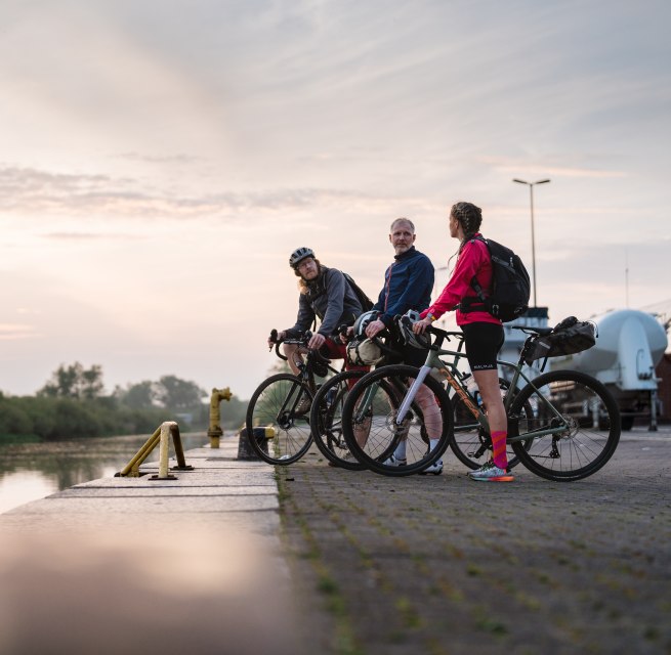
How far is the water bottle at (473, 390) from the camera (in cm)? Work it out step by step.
Opposite edges: (468, 375), (480, 406)
Actual span: about 27.8 cm
Span in pixels = sqrt((480 - 468)^2 + (406 - 375)^2) = 33 px
Focal length: about 920 px
Depth = focal length * actual span / span in pixels = 920 * 27.8 / 33 = 775.0 cm
